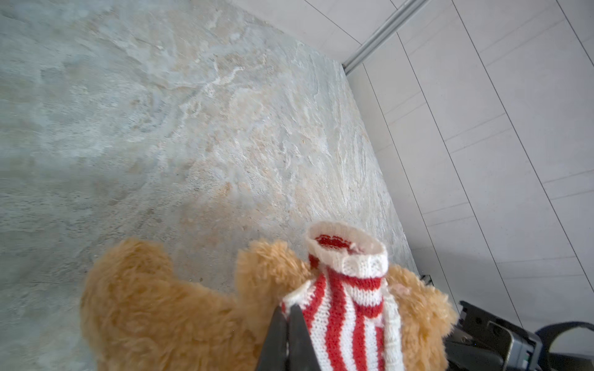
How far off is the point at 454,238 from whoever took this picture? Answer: Depth: 60 cm.
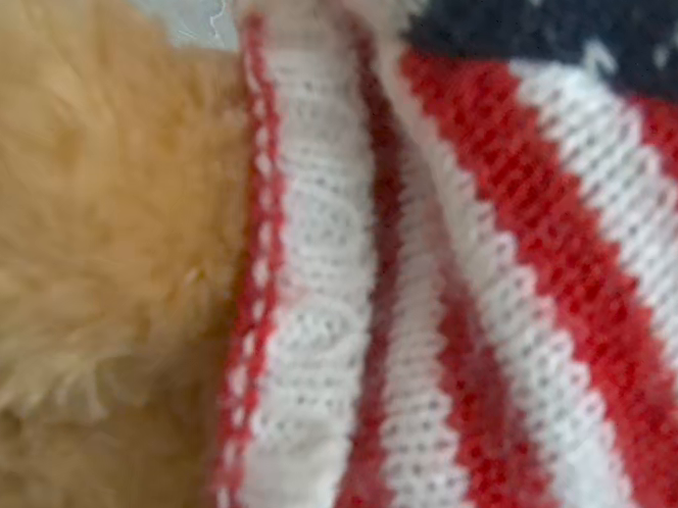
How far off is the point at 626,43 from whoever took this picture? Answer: Depth: 6 cm.
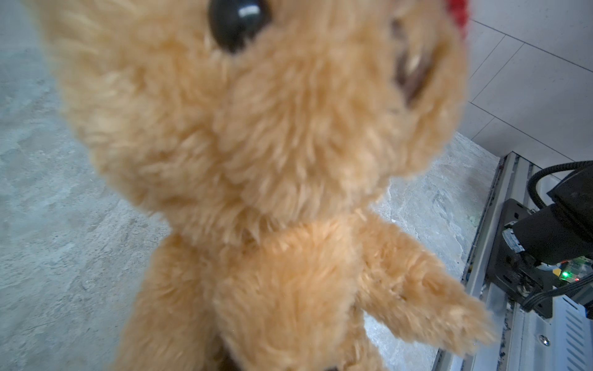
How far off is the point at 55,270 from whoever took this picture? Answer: Depth: 19 cm.
